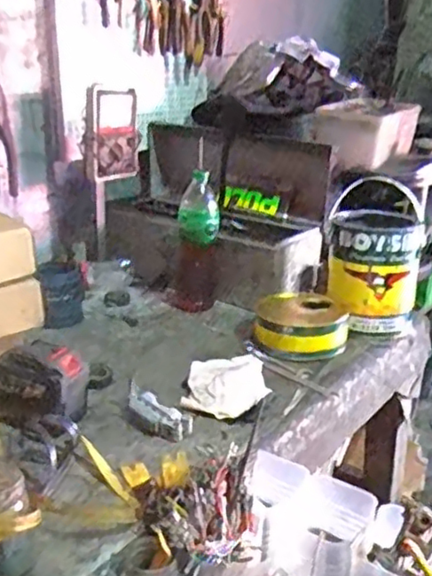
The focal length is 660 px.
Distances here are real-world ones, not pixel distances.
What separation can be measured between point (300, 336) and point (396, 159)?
1.694 ft

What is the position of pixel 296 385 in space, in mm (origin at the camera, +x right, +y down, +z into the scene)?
(127, 154, 1028)

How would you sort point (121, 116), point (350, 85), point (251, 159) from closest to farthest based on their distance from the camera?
point (121, 116) < point (251, 159) < point (350, 85)

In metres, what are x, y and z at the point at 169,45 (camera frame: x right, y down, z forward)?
(-0.104, -0.551, 1.522)

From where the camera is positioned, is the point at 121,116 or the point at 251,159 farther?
the point at 251,159

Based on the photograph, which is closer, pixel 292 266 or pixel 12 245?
pixel 12 245

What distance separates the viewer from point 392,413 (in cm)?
128.5

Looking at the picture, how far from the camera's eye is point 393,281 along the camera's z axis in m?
1.165

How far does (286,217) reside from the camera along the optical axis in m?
1.497

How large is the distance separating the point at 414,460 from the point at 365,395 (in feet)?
2.083

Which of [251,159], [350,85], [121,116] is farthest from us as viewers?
[350,85]

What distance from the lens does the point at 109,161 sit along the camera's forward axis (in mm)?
1326

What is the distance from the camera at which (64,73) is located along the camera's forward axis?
4.445ft

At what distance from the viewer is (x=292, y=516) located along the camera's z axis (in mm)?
764

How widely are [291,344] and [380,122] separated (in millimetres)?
522

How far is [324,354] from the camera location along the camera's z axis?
1.126 m

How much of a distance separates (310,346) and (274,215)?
463mm

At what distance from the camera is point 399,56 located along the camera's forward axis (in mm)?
2519

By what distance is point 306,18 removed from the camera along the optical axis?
203.2cm

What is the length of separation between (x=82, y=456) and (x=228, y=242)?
0.583m

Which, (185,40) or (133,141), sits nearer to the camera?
(133,141)

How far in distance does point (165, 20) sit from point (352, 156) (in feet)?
1.710

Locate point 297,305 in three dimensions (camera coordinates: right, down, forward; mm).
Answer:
(150, 32, 1208)
